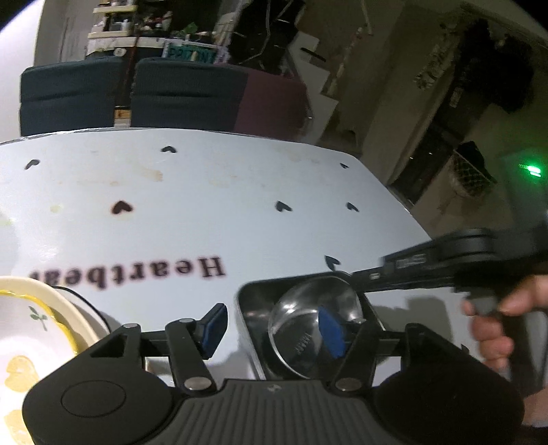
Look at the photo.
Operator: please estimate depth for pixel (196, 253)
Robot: approximately 26.1 centimetres
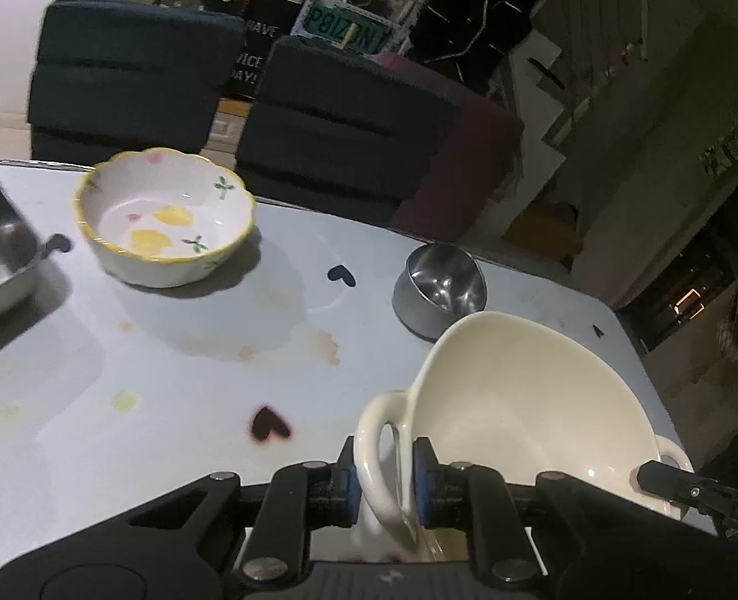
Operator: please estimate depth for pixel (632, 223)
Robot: approximately 228.5 centimetres
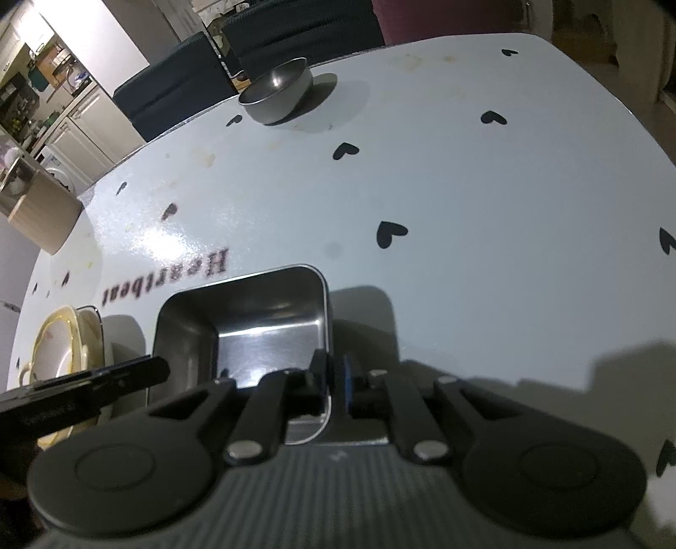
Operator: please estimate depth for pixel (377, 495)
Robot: approximately 4.5 centimetres
